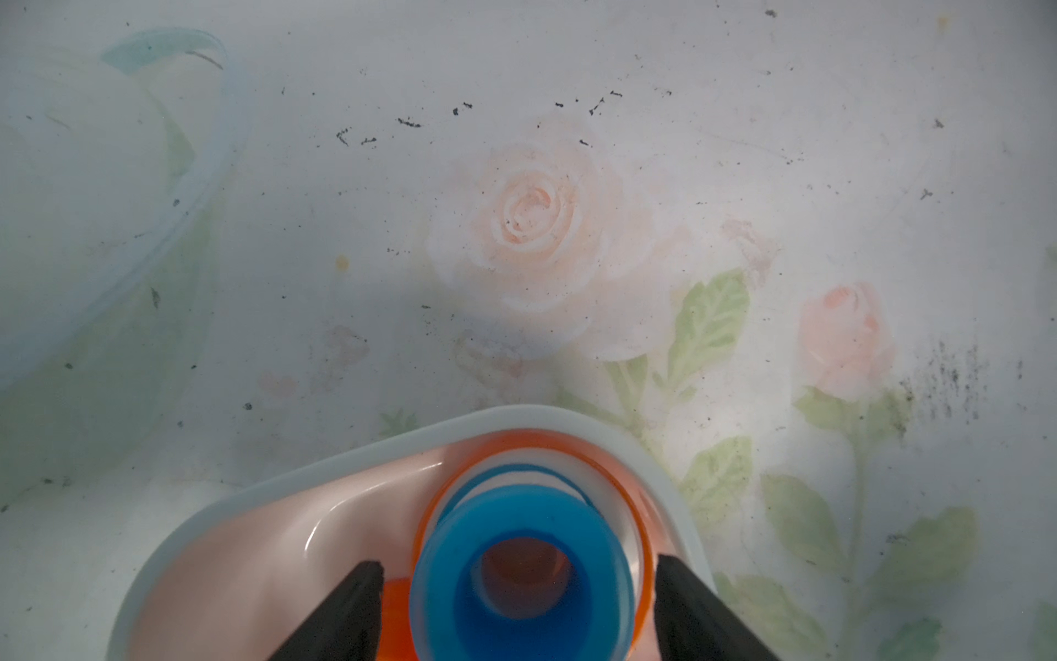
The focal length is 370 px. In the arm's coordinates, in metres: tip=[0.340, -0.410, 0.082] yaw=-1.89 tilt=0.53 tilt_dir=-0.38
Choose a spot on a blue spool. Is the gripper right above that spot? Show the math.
Blue spool: at (515, 510)
Spot straight below the gripper: (511, 487)
Offset right in the picture ~ -0.001 m
Offset up in the picture ~ 0.011 m, after correcting for the viewing angle (in raw pixels, the point is below the landing spot)
Picture right, in the arm's axes = (cos(yaw), sin(yaw)) = (cos(-1.89), sin(-1.89)) = (-0.314, -0.949)
Picture up, in the arm's axes = (-sin(yaw), cos(yaw)) = (0.949, -0.314)
Move = offset right * picture right + offset up * picture up = -0.001 * (-0.314, -0.949) + 0.011 * (0.949, -0.314) = (0.011, -0.003) m
New position = tip + move = (0.340, -0.410) + (0.011, -0.003) = (0.351, -0.413) m
Length of the move = sqrt(0.011**2 + (-0.003)**2) = 0.011 m
Lined up (within 0.02 m)? 0.011 < 0.02, so yes
